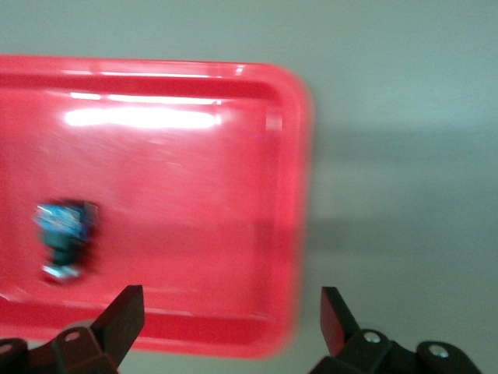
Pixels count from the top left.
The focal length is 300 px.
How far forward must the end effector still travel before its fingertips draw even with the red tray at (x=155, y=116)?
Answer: Approximately 4.7 in.
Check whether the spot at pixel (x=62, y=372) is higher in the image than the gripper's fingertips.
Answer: No.
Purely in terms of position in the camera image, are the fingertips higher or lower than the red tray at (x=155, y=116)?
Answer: The fingertips are lower in the camera image.
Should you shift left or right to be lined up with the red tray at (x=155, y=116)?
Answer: Looks like left.
